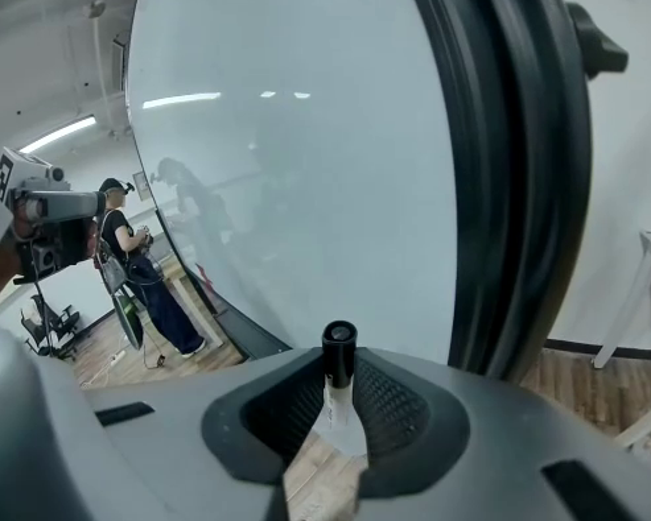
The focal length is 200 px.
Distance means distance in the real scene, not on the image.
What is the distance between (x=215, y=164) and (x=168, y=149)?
21.9 cm

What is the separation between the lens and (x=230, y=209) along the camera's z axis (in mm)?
194

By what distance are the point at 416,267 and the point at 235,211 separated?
0.17 meters

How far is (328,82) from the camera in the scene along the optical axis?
69 millimetres

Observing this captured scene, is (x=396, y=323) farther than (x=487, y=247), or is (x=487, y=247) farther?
(x=396, y=323)

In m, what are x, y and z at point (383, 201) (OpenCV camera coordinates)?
(0.025, -0.026, 0.083)

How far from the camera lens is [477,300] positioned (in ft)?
0.23

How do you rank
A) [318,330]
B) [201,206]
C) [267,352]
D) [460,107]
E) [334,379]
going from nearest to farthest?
[460,107], [334,379], [318,330], [201,206], [267,352]

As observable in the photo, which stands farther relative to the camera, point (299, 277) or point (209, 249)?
point (209, 249)

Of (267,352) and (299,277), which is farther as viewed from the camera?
(267,352)

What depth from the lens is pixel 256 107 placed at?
4.01 inches

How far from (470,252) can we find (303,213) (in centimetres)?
9.4

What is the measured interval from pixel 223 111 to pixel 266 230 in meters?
0.10

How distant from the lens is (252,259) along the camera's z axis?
8.51 inches

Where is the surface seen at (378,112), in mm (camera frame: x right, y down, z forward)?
(20, -57, 64)

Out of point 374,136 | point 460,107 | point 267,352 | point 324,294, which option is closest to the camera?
point 460,107

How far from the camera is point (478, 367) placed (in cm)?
8.3

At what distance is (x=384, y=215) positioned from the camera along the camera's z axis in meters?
0.09

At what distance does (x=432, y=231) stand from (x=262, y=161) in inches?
4.48

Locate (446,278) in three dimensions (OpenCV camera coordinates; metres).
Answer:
(0.054, 0.009, 0.080)

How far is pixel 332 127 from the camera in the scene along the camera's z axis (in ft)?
0.26

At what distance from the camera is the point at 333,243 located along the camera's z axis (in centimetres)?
11.8

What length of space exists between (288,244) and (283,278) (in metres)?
0.05
